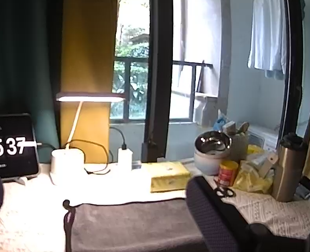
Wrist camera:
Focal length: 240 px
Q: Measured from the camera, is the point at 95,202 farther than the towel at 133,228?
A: Yes.
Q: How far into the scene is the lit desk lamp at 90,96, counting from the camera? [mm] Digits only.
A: 503
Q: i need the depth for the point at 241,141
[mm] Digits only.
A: 803
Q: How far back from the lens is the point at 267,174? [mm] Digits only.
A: 651
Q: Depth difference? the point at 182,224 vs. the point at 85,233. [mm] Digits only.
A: 70
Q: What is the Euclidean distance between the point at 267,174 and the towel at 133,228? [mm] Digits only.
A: 425
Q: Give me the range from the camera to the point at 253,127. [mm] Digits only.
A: 2627
